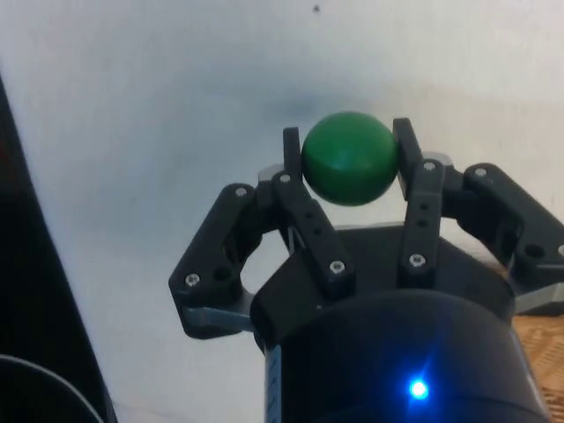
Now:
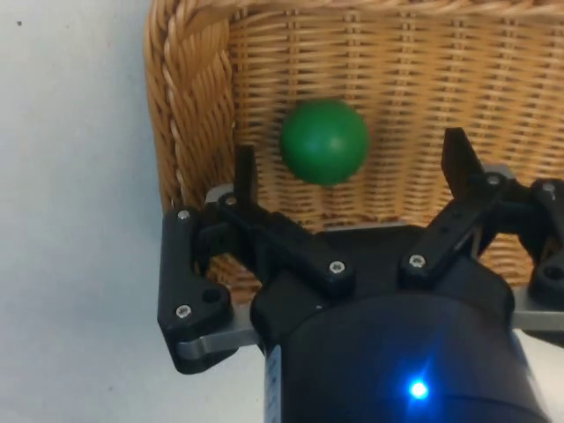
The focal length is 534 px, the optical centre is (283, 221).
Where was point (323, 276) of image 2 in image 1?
moved
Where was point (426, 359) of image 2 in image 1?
on the gripper
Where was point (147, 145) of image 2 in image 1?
hidden
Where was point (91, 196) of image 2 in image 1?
hidden
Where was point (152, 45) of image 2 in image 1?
hidden
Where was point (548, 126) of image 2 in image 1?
out of view
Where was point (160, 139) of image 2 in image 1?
hidden
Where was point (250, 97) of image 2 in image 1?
hidden
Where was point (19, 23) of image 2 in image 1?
hidden
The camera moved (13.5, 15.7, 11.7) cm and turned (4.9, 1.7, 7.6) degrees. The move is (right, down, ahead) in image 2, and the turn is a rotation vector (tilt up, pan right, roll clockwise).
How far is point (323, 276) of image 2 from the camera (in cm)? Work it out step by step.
In image 1: it moved, so can't triangulate
Depth by eye ≈ 13.1 cm
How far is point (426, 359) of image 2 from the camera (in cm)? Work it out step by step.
In image 1: it moves with the camera, so can't triangulate
Depth by eye ≈ 10.5 cm
